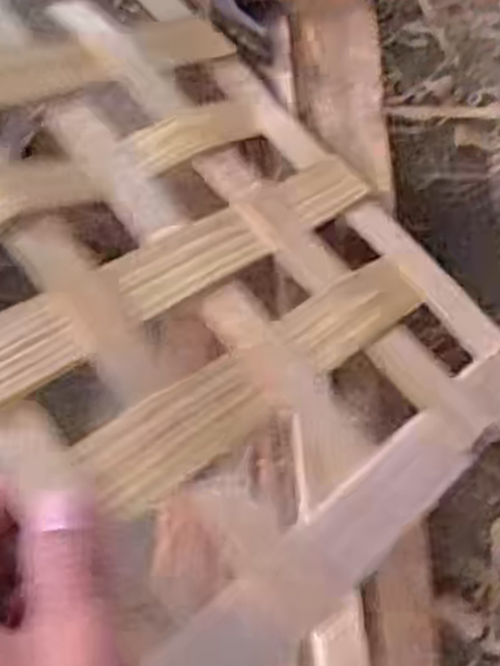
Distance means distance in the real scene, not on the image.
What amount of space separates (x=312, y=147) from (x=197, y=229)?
0.10m

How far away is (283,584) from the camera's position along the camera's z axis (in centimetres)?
31.6

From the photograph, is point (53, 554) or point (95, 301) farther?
point (95, 301)

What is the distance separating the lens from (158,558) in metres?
0.30

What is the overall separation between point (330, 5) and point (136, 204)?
190 mm

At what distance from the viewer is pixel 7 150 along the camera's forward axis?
1.145ft

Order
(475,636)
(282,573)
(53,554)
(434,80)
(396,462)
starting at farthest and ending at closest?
(434,80) → (475,636) → (396,462) → (282,573) → (53,554)

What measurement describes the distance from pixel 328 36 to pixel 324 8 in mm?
16

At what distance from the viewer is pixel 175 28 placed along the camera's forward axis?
0.45 meters

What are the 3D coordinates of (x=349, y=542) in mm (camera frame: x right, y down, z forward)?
(34, 71, 336)

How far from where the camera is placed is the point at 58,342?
0.32 metres

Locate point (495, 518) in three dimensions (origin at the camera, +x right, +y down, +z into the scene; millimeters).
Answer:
(111, 82, 447)

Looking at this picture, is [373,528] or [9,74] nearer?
[373,528]

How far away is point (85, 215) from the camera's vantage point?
1.157ft

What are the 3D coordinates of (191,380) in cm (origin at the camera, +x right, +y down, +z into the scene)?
(-2.2, 1.7, 33.8)

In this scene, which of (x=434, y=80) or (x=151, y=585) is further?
(x=434, y=80)

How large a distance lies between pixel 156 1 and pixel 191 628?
0.31 meters

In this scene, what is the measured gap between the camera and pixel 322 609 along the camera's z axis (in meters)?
0.32

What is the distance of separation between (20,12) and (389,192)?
19.9 centimetres

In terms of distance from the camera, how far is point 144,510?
0.992 feet

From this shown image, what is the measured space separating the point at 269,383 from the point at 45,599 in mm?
126

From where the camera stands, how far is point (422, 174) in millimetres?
508

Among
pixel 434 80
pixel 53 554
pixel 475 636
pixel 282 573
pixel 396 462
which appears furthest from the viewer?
pixel 434 80
